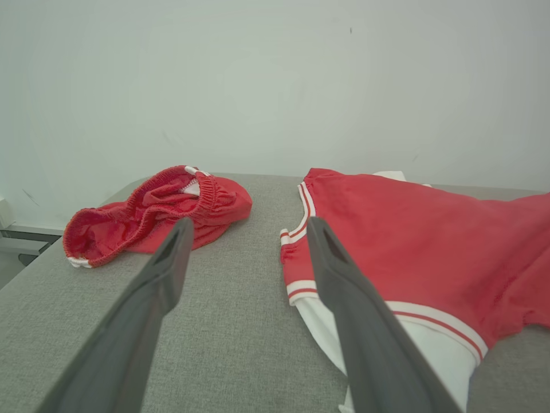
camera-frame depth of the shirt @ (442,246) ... 30.4 cm.
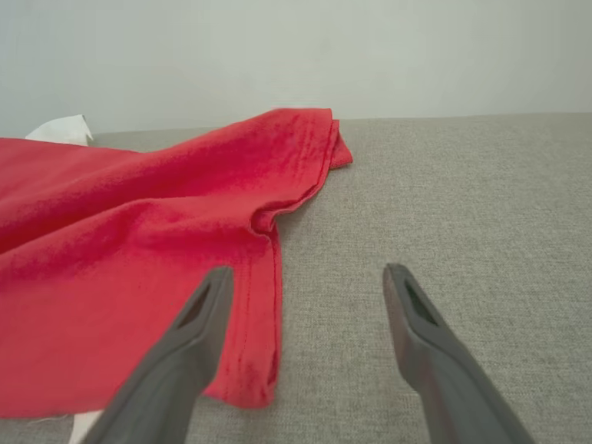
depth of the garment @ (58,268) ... 20.5 cm.
